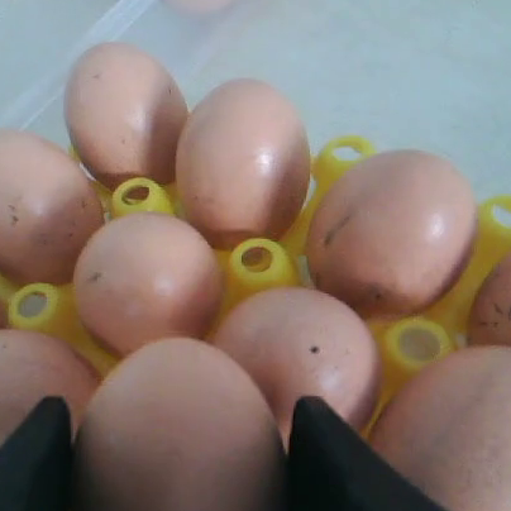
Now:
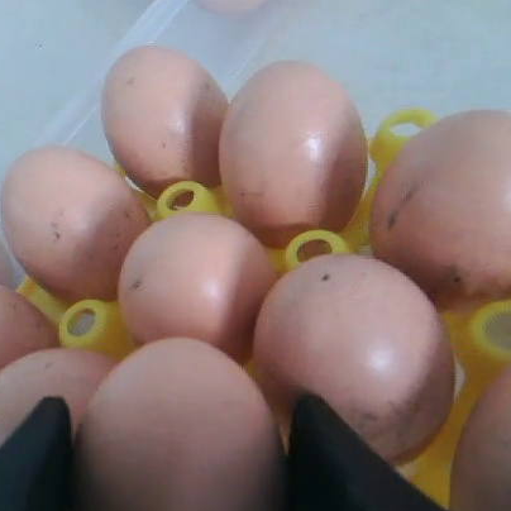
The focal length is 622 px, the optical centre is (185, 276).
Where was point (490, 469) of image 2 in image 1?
[395, 463]
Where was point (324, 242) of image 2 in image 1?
[266, 250]
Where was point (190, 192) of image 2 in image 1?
[145, 189]
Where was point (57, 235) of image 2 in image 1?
[15, 219]
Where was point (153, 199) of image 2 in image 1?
[107, 189]
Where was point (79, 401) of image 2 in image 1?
[35, 383]
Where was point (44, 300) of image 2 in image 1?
out of view
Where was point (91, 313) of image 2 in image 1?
[42, 296]
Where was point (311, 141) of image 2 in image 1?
[263, 157]
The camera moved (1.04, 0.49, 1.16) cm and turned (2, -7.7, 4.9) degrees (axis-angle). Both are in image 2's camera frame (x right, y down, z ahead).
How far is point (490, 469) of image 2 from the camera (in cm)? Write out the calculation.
Match in image 1: (395, 463)
Lens distortion: small
Without the rotation = (395, 463) rotated by (-2, 7.7, -4.9) degrees = (514, 475)
Shift in x = 514 - 490 = 24 px
Pixels from centre = 514 - 185 = 329 px
Depth = (focal length * move right - pixels from centre * move ahead) / shift = (622 * 1.04 - 329 * 1.16) / 24 = (646.88 - 381.64) / 24 = 265.24 / 24 = 11.1 cm
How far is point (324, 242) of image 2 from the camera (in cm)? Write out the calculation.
Match in image 1: (266, 250)
Lens distortion: small
Without the rotation = (266, 250) rotated by (-2, 7.7, -4.9) degrees = (351, 261)
Shift in x = 351 - 324 = 27 px
Pixels from centre = 351 - 185 = 166 px
Depth = (focal length * move right - pixels from centre * move ahead) / shift = (622 * 1.04 - 166 * 1.16) / 27 = (646.88 - 192.56) / 27 = 454.32 / 27 = 16.8 cm
